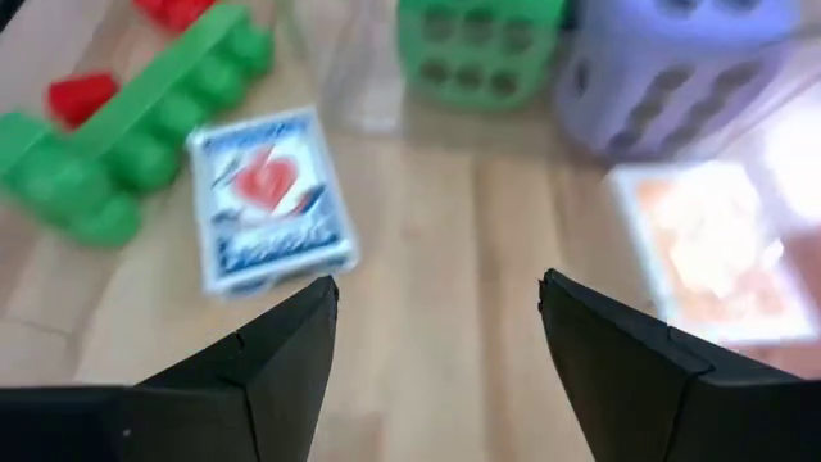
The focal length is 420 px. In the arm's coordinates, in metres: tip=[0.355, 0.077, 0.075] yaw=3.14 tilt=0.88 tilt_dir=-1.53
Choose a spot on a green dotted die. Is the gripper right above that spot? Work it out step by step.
Green dotted die: at (477, 44)
Where the gripper would land: (440, 370)
Gap right in the picture: about 0.023 m
Gap up in the picture: about 0.147 m
Picture right, in the arm's axes = (cos(yaw), sin(yaw)) = (cos(3.14), sin(3.14)) = (-1.000, 0.002)
Picture up, in the arm's axes = (-sin(yaw), cos(yaw)) = (-0.002, -1.000)
Move = gap right * picture right + gap up * picture up = 0.023 * (-1.000, 0.002) + 0.147 * (-0.002, -1.000) = (-0.023, -0.147) m
New position = tip + move = (0.355, 0.077) + (-0.023, -0.147) = (0.332, -0.070) m
Distance to move = sqrt((-0.023)^2 + (-0.147)^2) = 0.149 m
Lined up (within 0.02 m)? 0.149 >= 0.02, so no
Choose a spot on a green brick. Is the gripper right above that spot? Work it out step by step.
Green brick: at (193, 82)
Where the gripper would land: (440, 370)
Gap right in the picture: about -0.135 m
Gap up in the picture: about 0.148 m
Picture right, in the arm's axes = (cos(yaw), sin(yaw)) = (cos(3.14), sin(3.14)) = (-1.000, 0.002)
Picture up, in the arm's axes = (-sin(yaw), cos(yaw)) = (-0.002, -1.000)
Move = gap right * picture right + gap up * picture up = -0.135 * (-1.000, 0.002) + 0.148 * (-0.002, -1.000) = (0.135, -0.148) m
New position = tip + move = (0.355, 0.077) + (0.135, -0.148) = (0.490, -0.071) m
Distance to move = sqrt(0.135^2 + (-0.148)^2) = 0.200 m
Lined up (within 0.02 m)? 0.200 >= 0.02, so no
